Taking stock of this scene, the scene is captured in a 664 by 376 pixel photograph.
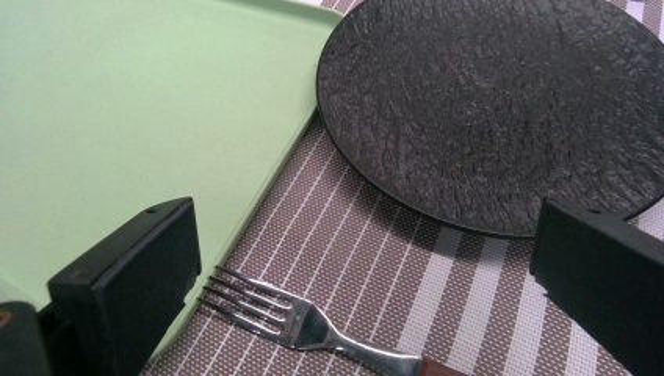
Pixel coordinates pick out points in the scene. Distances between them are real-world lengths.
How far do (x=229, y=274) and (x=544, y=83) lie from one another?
22.2 centimetres

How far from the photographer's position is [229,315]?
0.169 meters

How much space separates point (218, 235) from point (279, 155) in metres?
0.060

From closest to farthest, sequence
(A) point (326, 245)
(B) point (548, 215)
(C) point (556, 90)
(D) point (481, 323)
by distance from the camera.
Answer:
(B) point (548, 215) < (D) point (481, 323) < (A) point (326, 245) < (C) point (556, 90)

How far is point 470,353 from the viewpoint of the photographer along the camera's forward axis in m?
0.155

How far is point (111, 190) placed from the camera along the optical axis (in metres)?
0.211

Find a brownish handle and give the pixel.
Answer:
[442, 368]

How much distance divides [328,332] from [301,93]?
155 mm

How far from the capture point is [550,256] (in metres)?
0.083

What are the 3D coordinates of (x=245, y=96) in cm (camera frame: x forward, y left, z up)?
(23.9, 6.1, 6.4)

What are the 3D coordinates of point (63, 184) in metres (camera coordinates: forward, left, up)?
(0.215, 0.171, 0.002)

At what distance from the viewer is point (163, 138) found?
0.227 meters

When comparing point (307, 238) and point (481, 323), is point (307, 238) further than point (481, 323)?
Yes

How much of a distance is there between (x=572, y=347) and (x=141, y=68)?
1.061 ft

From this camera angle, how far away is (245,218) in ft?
0.613

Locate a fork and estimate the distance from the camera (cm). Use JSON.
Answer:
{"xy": [313, 329], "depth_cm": 16.3}

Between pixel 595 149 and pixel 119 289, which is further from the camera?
pixel 595 149

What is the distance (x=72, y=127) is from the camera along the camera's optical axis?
23.8 centimetres

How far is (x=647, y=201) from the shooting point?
0.165m
